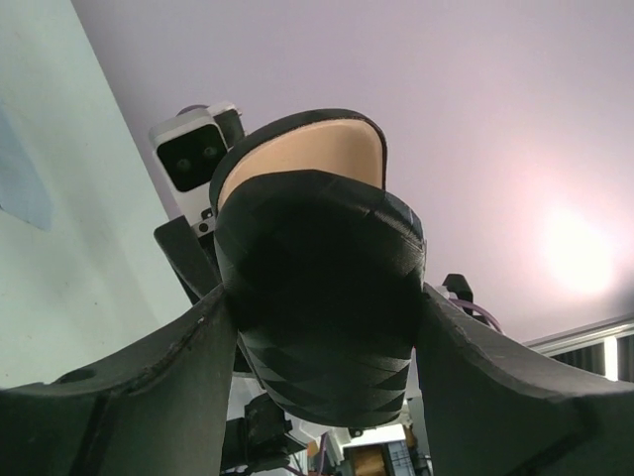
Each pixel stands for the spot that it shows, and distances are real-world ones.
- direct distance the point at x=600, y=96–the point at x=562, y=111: 7 centimetres
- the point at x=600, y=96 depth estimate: 75 centimetres
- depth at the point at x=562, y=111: 76 centimetres
